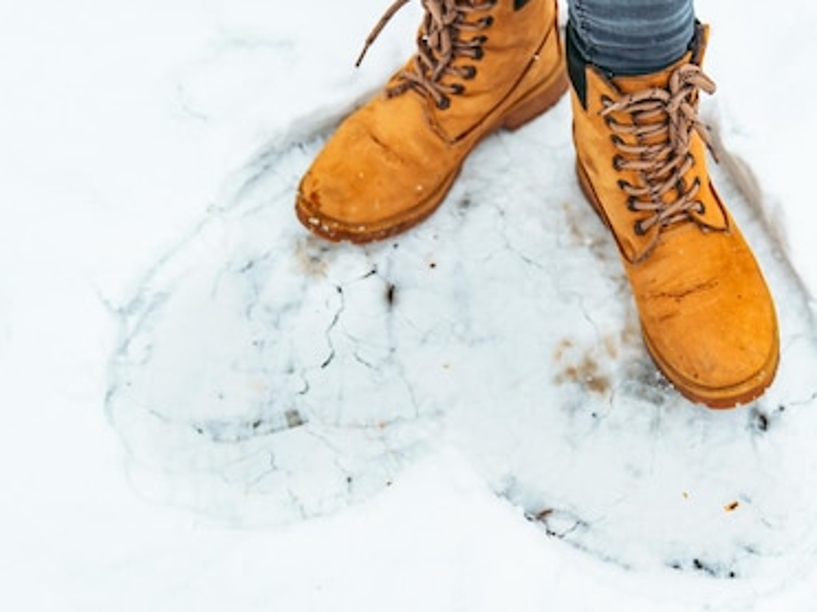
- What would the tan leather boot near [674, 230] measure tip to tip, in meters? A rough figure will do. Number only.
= 0.26
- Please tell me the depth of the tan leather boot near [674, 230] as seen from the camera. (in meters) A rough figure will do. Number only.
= 1.01
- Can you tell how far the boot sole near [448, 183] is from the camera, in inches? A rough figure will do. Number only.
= 43
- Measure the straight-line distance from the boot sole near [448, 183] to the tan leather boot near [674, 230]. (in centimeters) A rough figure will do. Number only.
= 19
